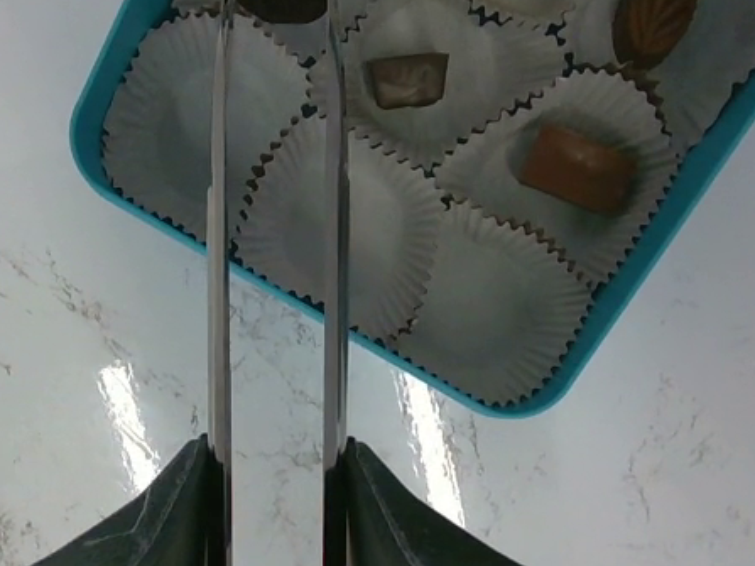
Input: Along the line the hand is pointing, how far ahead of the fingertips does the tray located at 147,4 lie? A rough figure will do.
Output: Measured along the approach axis, the fingertips are short of the tray located at 147,4 by 15 centimeters.
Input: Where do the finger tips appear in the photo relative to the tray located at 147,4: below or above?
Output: In the photo, the finger tips are below the tray located at 147,4.
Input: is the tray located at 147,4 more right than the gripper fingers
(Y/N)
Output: N.
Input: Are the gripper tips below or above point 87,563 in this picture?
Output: The gripper tips appear above point 87,563 in the picture.
